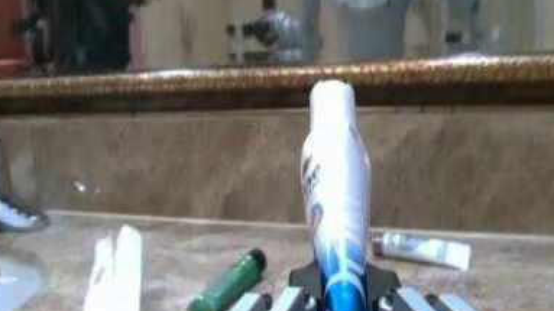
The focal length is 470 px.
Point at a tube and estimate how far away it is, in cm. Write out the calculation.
Location: (336, 190)
Endpoints: (306, 208), (369, 208)
Size in pixels = 369 - 306 = 63 px
Actual size ~ 2.9 cm
Distance from the camera = focal length * actual size / size in pixels = 470 * 2.9 / 63 = 21.6 cm
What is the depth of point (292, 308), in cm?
15.3
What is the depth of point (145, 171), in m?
0.76
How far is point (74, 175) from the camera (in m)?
0.80
